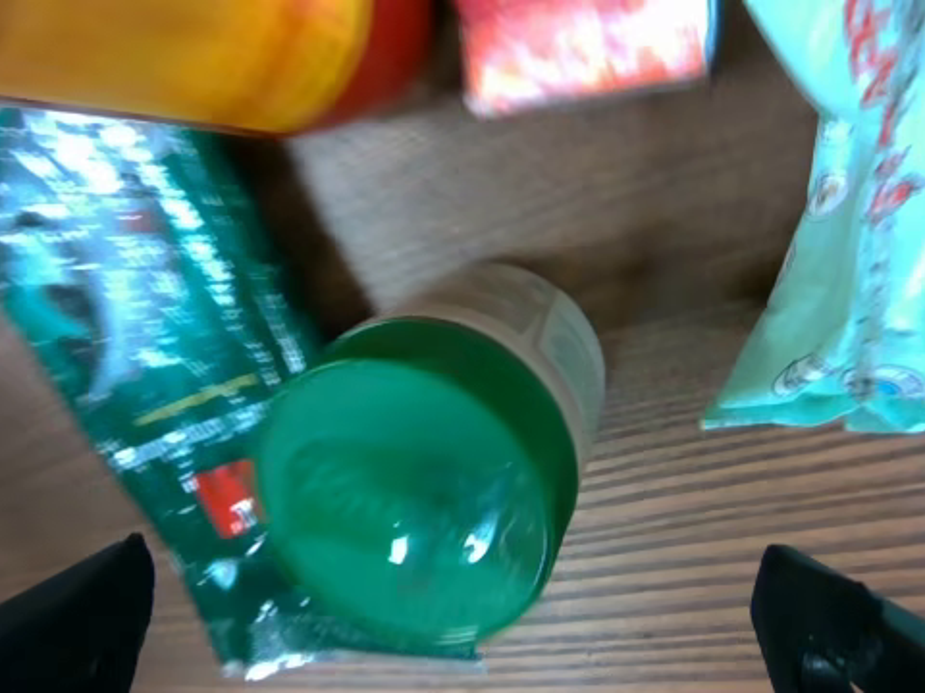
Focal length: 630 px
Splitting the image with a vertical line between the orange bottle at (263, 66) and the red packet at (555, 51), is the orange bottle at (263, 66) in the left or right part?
left

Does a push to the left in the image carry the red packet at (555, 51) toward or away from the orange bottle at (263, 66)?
toward

